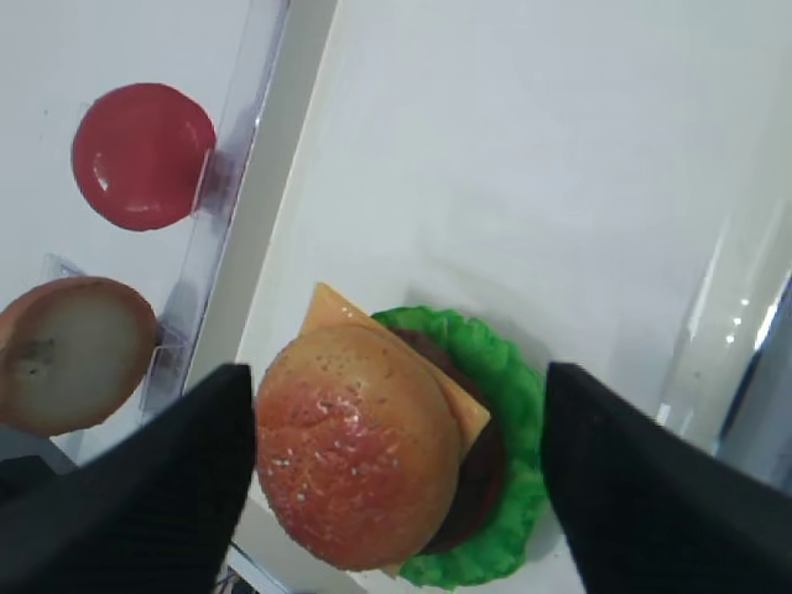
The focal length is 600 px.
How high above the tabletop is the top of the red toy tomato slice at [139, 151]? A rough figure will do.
Approx. 8 cm.
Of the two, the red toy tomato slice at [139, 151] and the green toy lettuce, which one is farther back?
The red toy tomato slice.
